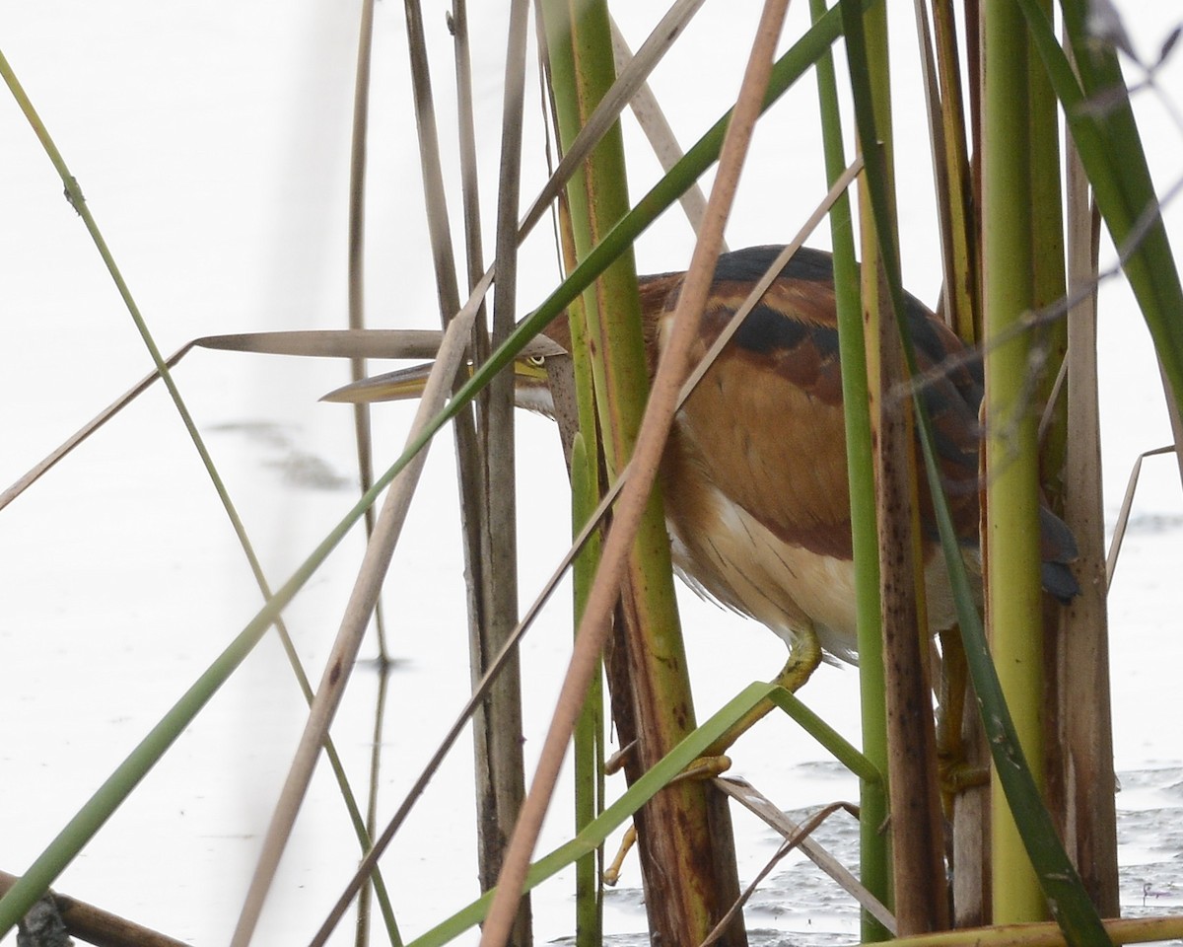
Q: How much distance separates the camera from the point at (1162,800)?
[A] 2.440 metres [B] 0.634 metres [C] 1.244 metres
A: [B]
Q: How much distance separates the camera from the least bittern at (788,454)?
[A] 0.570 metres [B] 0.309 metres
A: [A]
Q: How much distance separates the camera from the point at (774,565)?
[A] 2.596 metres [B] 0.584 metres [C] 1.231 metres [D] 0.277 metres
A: [B]
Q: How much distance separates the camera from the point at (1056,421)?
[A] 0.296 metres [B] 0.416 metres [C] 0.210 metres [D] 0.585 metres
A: [B]
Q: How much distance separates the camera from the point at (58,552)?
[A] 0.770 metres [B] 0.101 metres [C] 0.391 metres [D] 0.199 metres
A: [A]
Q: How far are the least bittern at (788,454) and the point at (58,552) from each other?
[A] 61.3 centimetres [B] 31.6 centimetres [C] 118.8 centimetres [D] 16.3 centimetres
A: [B]
